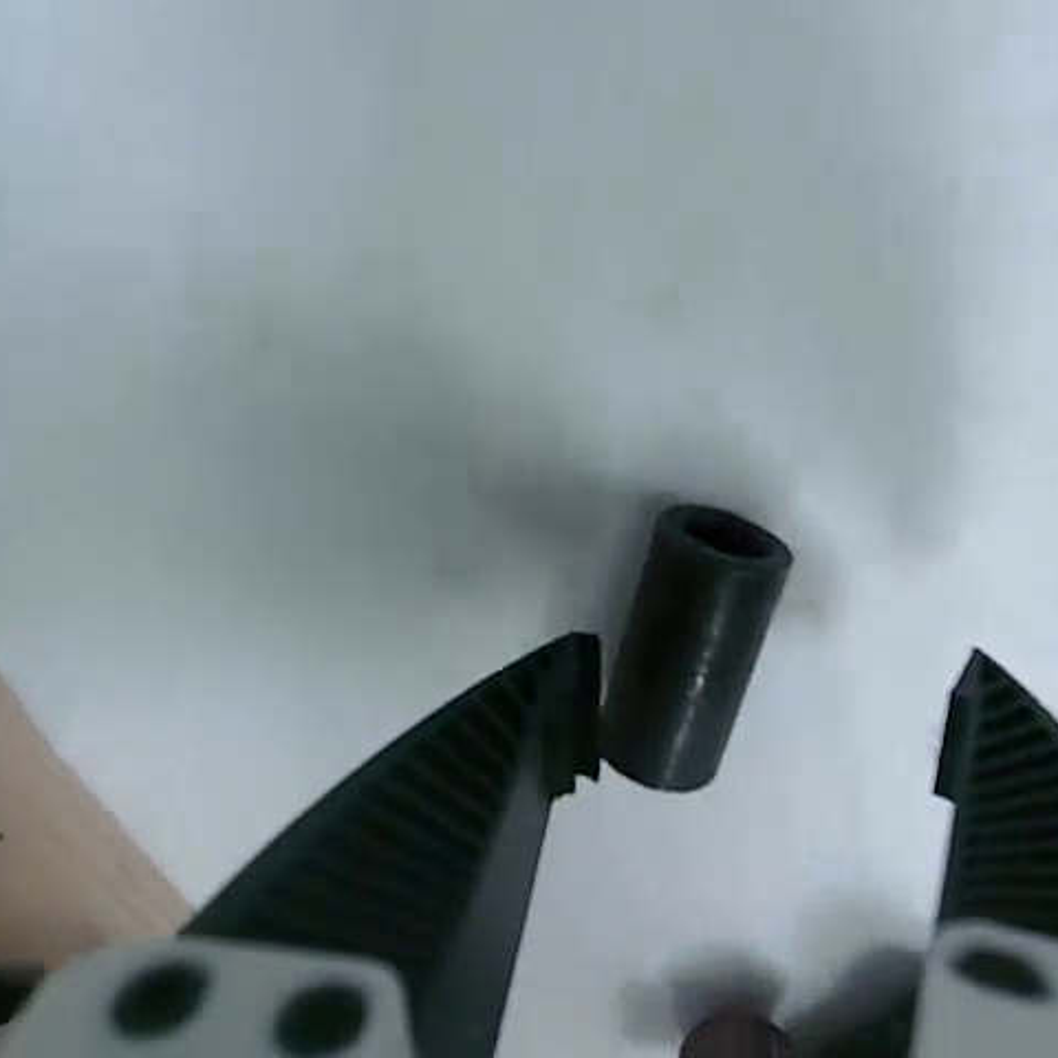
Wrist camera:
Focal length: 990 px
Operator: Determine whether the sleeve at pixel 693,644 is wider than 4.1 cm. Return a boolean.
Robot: False
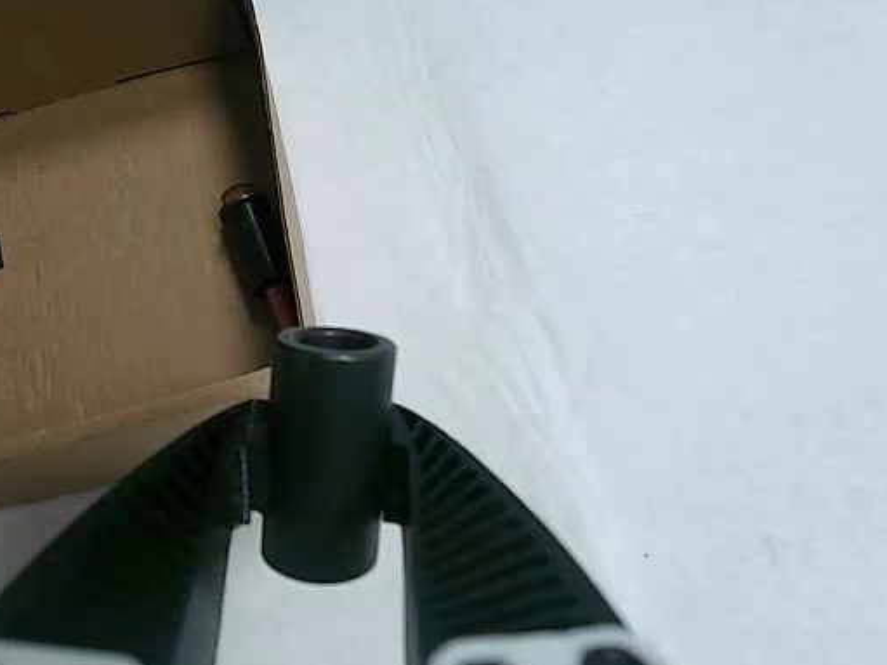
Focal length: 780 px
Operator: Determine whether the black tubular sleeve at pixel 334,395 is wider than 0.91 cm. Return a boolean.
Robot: True
